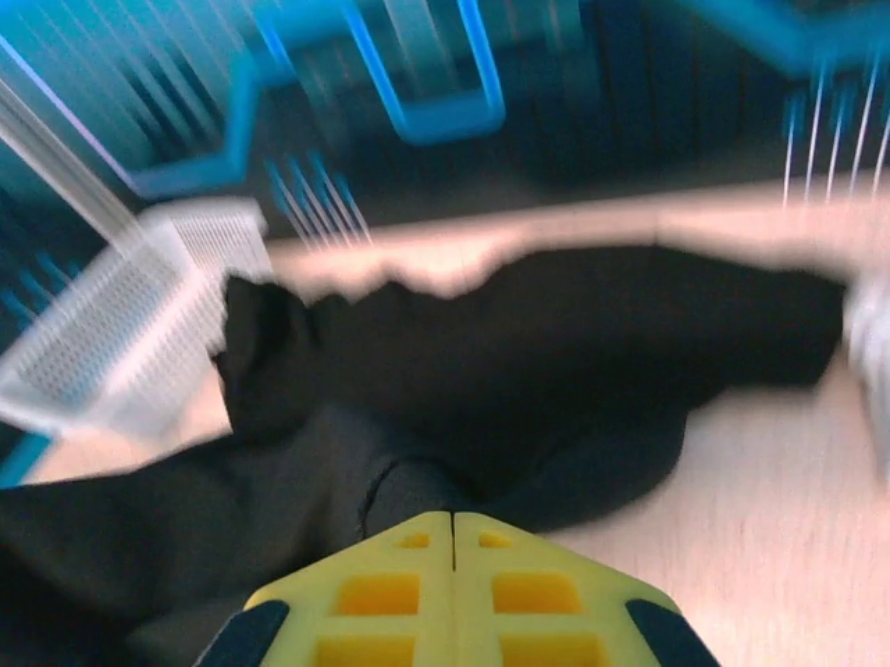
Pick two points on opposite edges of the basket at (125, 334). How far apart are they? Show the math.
Real size ≈ 34.7 cm
Edges: (48, 435), (260, 213)
Apparent size = √((260 − 48)² + (435 − 213)²) = 307 px
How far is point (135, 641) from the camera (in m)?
0.30
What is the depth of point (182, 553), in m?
0.33
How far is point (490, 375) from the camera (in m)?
0.52
